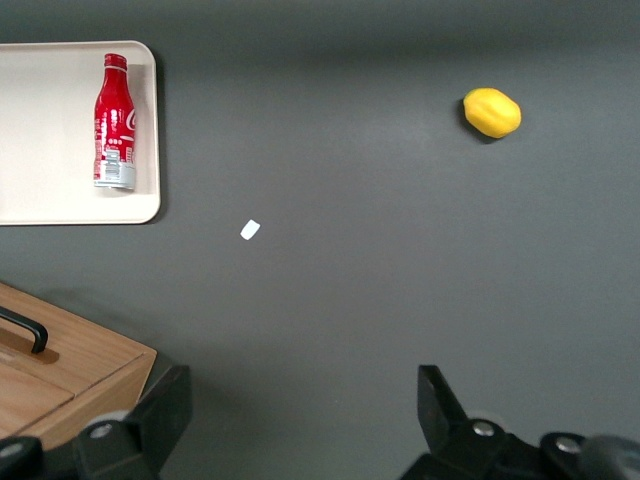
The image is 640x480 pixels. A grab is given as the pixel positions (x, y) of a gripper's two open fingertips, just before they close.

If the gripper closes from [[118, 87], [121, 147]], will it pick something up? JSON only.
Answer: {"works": false, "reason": "too_narrow"}

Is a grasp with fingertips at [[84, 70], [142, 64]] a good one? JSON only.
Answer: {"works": false, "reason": "off_balance"}

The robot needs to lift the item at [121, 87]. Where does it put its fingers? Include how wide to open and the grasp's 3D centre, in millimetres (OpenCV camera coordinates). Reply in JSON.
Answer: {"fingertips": [[92, 120], [149, 131]], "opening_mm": 89, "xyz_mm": [-304, -171, 570]}

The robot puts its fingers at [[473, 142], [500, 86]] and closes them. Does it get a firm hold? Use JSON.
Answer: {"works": true}

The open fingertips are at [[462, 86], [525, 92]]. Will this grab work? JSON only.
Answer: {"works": false, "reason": "slips"}

